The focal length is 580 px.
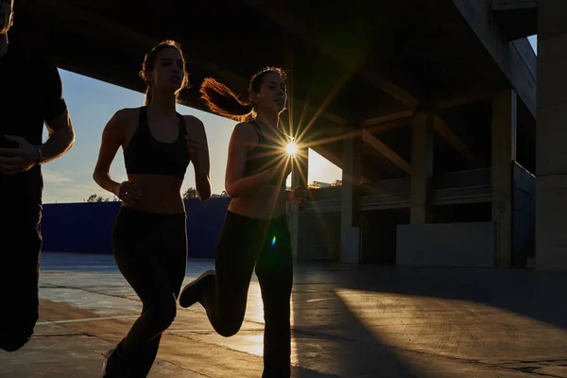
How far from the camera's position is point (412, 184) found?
30.0 meters

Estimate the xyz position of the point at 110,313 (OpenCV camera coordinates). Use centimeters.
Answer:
(-223, 160, 744)

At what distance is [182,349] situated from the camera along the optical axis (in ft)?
16.4

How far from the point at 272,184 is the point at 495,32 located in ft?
76.4

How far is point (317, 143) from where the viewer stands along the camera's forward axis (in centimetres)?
3712

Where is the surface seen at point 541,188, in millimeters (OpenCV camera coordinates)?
(9466, -17, 21297)

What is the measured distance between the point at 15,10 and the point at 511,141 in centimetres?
2132

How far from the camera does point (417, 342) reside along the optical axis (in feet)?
17.6

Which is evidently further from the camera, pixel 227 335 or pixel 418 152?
pixel 418 152

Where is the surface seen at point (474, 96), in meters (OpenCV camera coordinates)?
(9.38, -4.51, 28.39)

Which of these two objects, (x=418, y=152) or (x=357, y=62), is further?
(x=418, y=152)

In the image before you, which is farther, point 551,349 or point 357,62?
point 357,62

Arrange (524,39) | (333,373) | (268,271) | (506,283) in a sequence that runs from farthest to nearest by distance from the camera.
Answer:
1. (524,39)
2. (506,283)
3. (333,373)
4. (268,271)

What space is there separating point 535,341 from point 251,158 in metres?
3.50

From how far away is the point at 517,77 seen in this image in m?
27.6

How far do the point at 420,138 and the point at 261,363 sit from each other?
27.0 meters

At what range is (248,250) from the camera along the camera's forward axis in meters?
3.41

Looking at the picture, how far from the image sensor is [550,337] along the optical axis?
5.58m

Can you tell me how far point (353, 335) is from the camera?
5746 millimetres

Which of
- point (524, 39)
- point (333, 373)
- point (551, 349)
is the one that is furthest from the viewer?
point (524, 39)

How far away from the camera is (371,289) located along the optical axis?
11.7 meters

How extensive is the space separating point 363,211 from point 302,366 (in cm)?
2942

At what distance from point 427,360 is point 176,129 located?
269 cm
